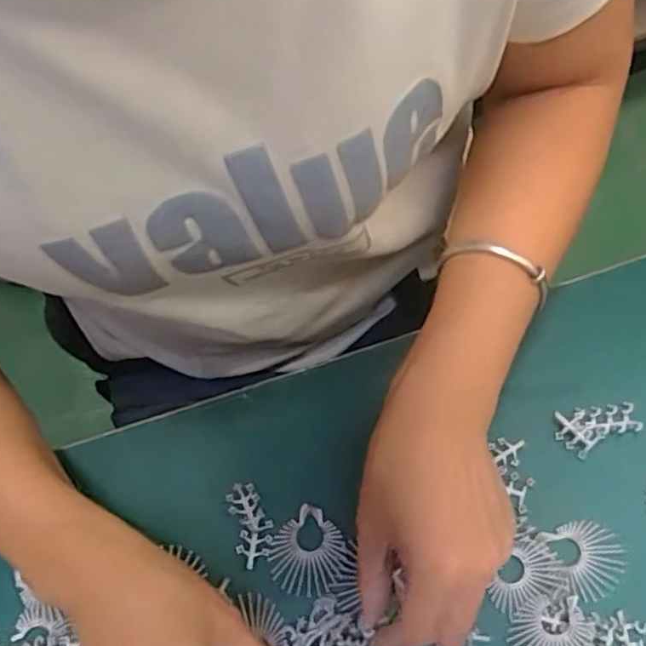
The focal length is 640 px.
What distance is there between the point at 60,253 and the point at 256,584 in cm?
18.7

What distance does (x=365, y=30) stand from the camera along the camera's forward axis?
21.2cm

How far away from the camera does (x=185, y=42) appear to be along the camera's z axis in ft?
0.69

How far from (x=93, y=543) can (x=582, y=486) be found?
24.5 centimetres

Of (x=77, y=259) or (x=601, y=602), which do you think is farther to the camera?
(x=601, y=602)

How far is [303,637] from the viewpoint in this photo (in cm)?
30.8

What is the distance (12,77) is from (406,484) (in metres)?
0.20

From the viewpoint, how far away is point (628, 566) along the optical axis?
1.011 ft

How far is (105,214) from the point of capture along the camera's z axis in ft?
0.78

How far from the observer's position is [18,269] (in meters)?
0.26

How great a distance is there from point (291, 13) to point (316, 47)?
0.038ft

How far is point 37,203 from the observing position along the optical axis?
0.763 ft

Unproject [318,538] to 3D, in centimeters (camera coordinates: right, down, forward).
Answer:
(-0.2, 11.5, 32.8)

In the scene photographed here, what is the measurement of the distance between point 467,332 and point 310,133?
4.84 inches

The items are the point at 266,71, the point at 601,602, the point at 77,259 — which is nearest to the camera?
the point at 266,71

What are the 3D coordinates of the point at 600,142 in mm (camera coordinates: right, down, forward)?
(144, -92, 330)

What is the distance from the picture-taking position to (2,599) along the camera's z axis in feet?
1.11

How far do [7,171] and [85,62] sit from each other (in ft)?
0.15

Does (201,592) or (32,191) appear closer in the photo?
(32,191)

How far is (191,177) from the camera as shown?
0.766ft

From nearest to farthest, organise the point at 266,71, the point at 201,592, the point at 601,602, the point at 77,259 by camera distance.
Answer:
the point at 266,71 → the point at 77,259 → the point at 201,592 → the point at 601,602

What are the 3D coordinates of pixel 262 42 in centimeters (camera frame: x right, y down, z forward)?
(-1.7, -8.5, 21.0)
